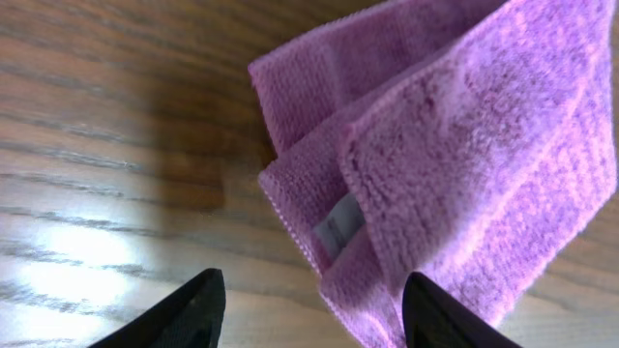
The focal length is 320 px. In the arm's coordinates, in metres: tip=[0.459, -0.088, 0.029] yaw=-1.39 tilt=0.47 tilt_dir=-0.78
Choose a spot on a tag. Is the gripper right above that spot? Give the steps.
Tag: pixel (334, 241)
Where the gripper would land: (276, 241)
Gap right in the picture ≈ 0.014 m
Gap up in the picture ≈ 0.008 m
Picture right, in the arm's axes = (cos(yaw), sin(yaw)) = (cos(-1.39), sin(-1.39)) = (0.180, -0.984)
Picture up, in the arm's axes = (-sin(yaw), cos(yaw)) = (0.984, 0.180)
Move = gap right * picture right + gap up * picture up = 0.014 * (0.180, -0.984) + 0.008 * (0.984, 0.180) = (0.010, -0.012) m
Goal = tip + move = (0.459, -0.088) + (0.010, -0.012) = (0.469, -0.100) m
Length of the move = sqrt(0.010^2 + (-0.012)^2) = 0.016 m
Lined up (within 0.02 m)? 0.016 < 0.02, so yes
